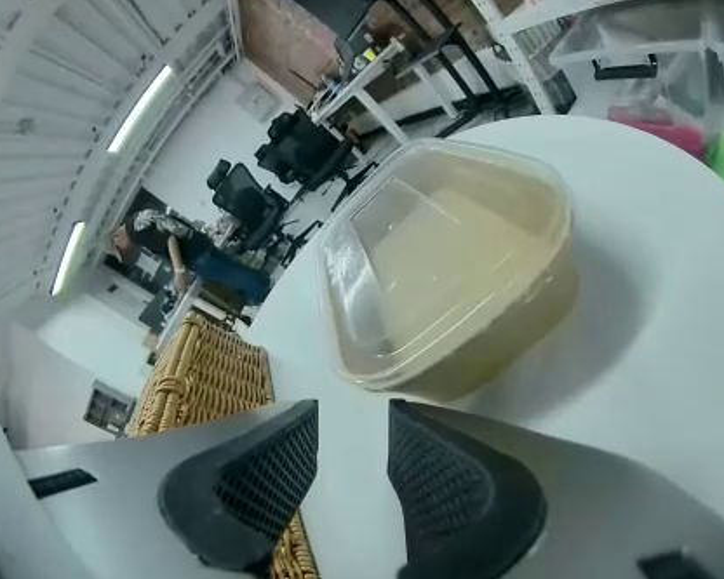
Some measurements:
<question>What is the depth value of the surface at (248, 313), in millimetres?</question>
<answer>1676 millimetres</answer>
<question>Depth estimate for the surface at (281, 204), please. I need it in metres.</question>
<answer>2.252 metres</answer>
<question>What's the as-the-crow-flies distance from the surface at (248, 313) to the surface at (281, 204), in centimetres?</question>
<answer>110.3 centimetres</answer>
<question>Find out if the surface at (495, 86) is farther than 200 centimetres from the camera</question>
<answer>No</answer>
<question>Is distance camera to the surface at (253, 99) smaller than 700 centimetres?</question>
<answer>Yes</answer>
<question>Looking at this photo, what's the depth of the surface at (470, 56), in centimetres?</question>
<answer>103.6 centimetres</answer>
